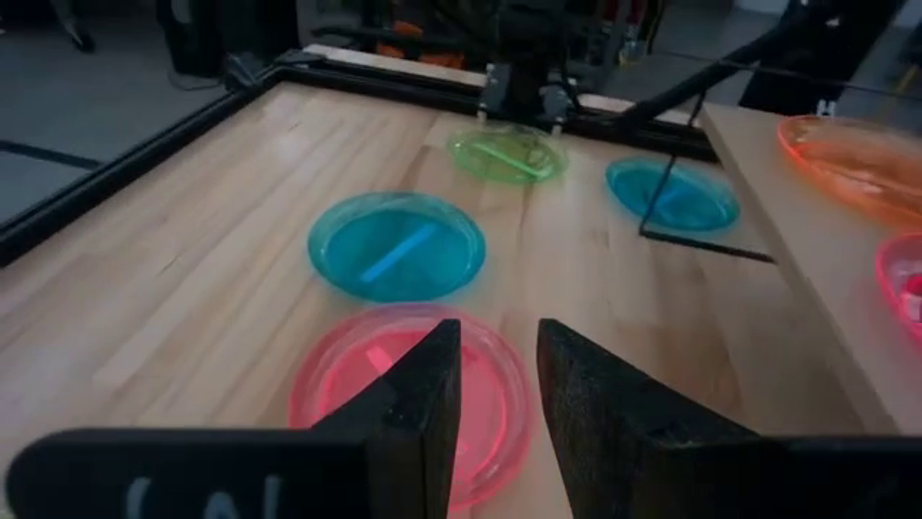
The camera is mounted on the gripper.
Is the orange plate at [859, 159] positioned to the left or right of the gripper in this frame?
right

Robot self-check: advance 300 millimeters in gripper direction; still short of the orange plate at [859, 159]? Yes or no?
no

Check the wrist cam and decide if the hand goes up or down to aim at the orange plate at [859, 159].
up

